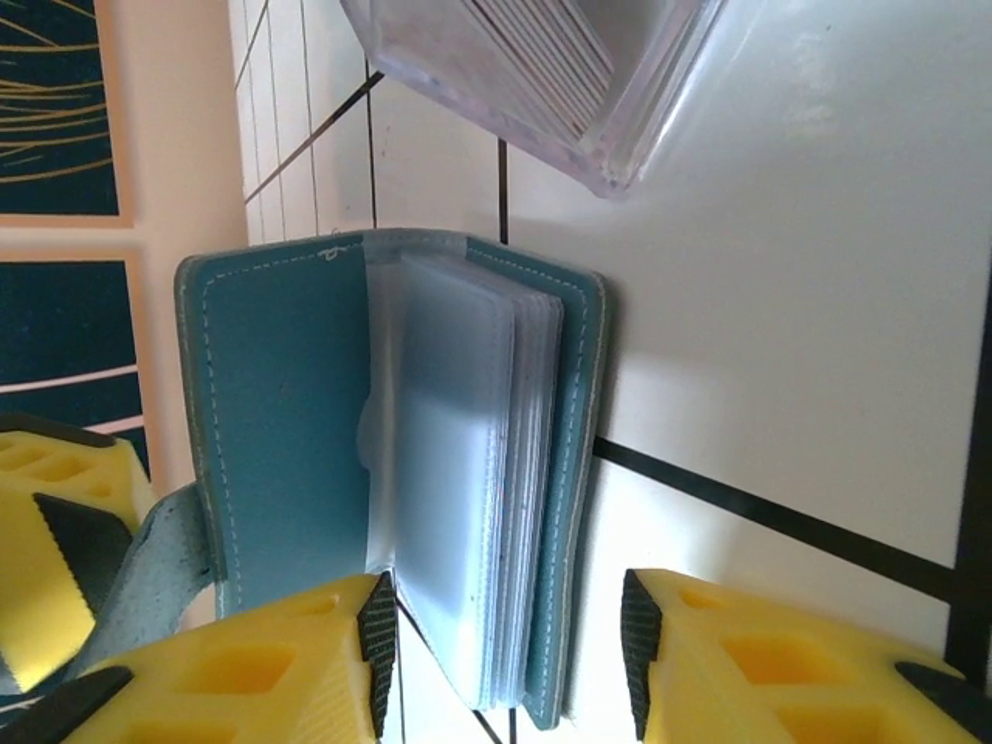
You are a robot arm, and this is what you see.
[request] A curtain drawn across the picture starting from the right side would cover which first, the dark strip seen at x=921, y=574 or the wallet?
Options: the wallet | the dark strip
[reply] the dark strip
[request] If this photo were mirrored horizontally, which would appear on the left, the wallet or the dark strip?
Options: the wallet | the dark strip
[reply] the dark strip
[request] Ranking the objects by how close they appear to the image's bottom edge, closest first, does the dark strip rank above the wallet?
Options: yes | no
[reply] yes
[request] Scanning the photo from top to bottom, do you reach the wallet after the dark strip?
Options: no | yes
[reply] no
